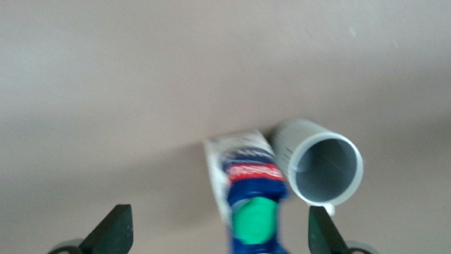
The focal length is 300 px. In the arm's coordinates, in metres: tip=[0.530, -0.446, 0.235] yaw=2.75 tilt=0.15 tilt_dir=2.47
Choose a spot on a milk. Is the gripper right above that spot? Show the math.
Milk: pixel (252, 218)
Going straight down, the gripper lands at: (206, 134)
Gap right in the image ~ 0.028 m
Gap up in the image ~ -0.028 m
Image right, in the arm's axes = (cos(yaw), sin(yaw)) = (cos(2.75), sin(2.75)) = (-0.924, 0.382)
Image up, in the arm's axes = (-sin(yaw), cos(yaw)) = (-0.382, -0.924)
Move = gap right * image right + gap up * image up = 0.028 * (-0.924, 0.382) + (-0.028) * (-0.382, -0.924) = (-0.015, 0.037) m
New position = tip + move = (0.530, -0.446) + (-0.015, 0.037) = (0.515, -0.409) m
Length of the move = sqrt((-0.015)**2 + 0.037**2) = 0.040 m
Lined up (within 0.02 m)? 0.040 >= 0.02, so no
